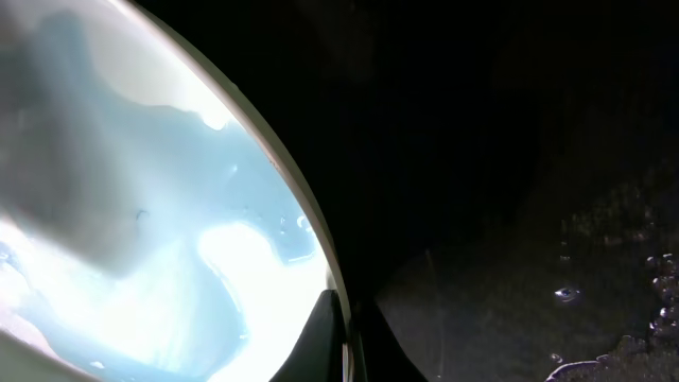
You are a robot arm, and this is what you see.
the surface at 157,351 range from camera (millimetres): 134
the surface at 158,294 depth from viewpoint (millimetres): 122
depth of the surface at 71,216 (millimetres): 115
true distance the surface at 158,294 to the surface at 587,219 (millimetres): 132
